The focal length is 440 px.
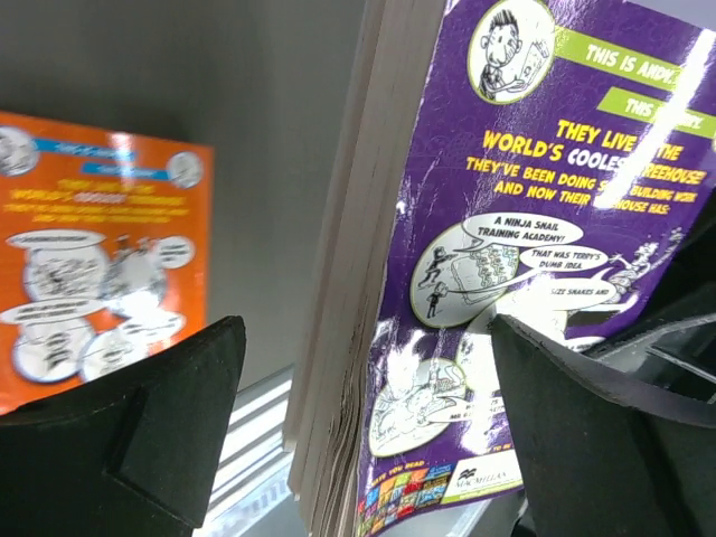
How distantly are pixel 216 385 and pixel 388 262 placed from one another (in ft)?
0.195

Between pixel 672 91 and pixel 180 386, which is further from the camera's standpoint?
pixel 672 91

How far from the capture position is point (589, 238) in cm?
14.7

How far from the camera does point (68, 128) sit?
0.740ft

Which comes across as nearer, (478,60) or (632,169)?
(478,60)

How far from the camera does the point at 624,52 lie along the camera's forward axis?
0.383ft

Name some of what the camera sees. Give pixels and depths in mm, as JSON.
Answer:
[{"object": "orange book", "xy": [90, 257], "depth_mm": 244}]

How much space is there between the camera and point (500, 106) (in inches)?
4.42

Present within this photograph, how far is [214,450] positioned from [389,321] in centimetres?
6.1

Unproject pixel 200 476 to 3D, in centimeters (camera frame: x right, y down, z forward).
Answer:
(-4.2, 5.3, 11.1)

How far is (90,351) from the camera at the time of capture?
252mm

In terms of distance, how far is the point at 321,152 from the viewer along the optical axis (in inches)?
15.71

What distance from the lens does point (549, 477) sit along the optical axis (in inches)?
3.97

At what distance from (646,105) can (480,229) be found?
62 mm

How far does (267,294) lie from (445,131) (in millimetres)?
296

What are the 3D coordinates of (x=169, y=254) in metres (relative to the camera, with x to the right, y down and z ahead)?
(-0.126, -0.010, 0.281)

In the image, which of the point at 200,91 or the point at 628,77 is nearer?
the point at 628,77

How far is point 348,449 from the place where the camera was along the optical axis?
0.459ft
